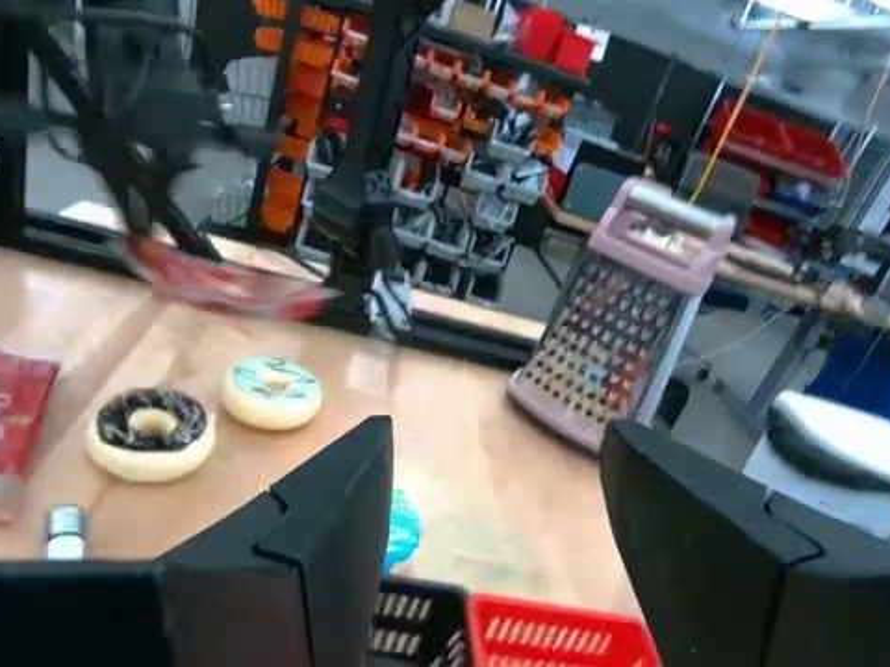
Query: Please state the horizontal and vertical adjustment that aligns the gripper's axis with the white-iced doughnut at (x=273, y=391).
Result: Left 14.4 centimetres, down 16.0 centimetres
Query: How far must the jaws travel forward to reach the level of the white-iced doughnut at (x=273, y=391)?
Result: Roughly 34.9 centimetres
